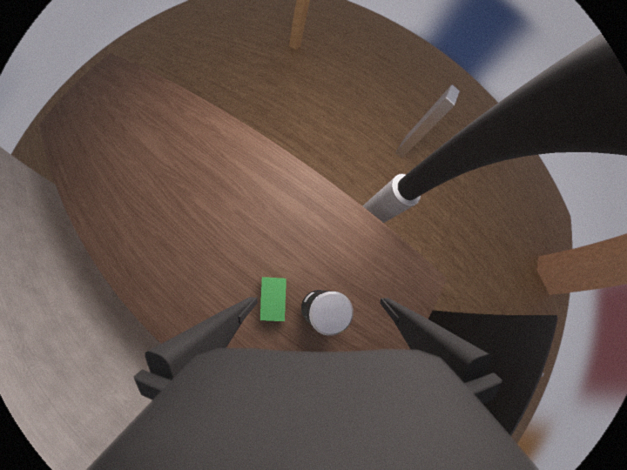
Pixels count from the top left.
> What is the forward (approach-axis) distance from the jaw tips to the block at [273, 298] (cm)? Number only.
25.0
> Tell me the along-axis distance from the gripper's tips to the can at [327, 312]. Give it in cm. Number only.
18.8
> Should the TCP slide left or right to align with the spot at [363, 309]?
right
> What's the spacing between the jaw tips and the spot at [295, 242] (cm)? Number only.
32.2
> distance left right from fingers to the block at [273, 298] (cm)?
left by 8.7
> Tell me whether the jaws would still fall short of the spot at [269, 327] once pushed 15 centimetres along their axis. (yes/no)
Yes.
